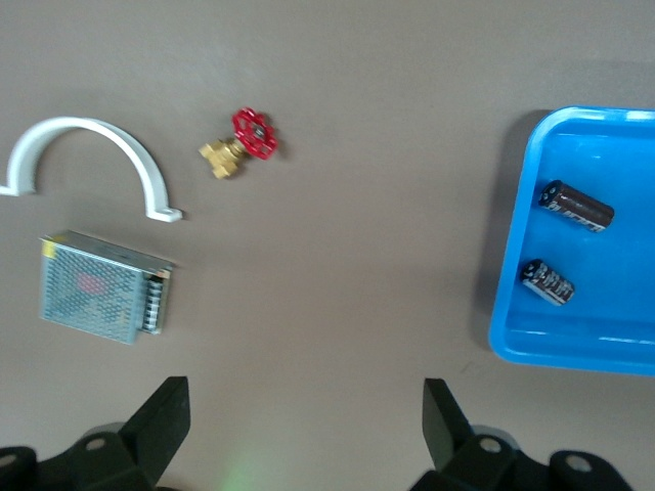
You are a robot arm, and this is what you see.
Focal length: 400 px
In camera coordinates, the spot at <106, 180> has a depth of 0.435m.
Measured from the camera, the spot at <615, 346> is 0.432m away.
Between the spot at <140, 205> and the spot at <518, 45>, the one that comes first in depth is the spot at <518, 45>.
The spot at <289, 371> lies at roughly 0.491m from the camera.
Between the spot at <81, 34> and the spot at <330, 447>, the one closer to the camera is the spot at <81, 34>.
